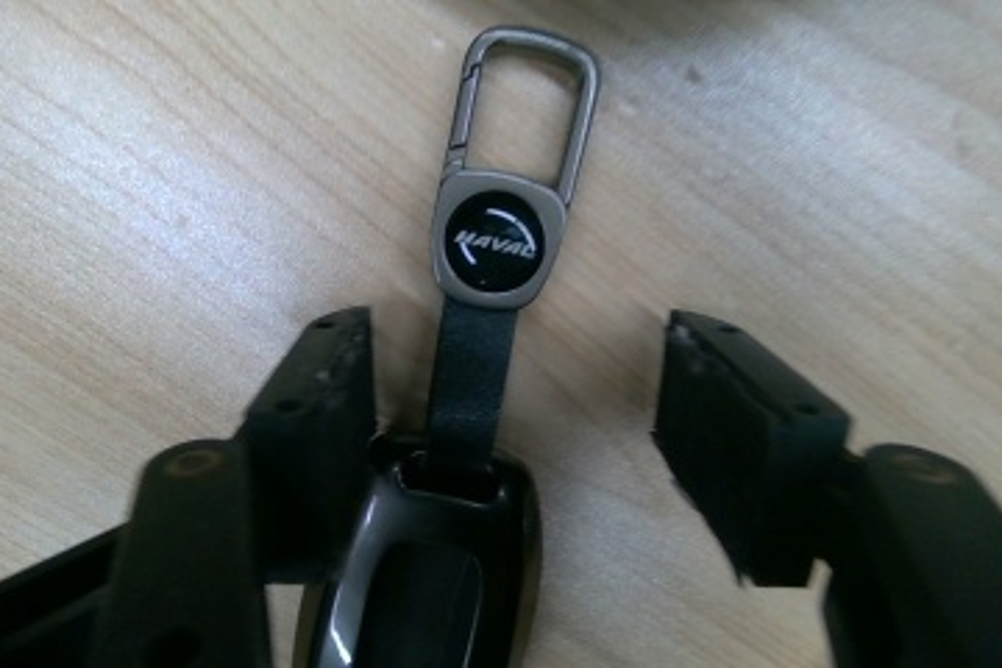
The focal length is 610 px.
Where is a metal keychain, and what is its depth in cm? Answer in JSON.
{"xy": [502, 215], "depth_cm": 9.3}
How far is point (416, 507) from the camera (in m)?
0.088
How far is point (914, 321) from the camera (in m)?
0.107
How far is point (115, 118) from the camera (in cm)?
9.8
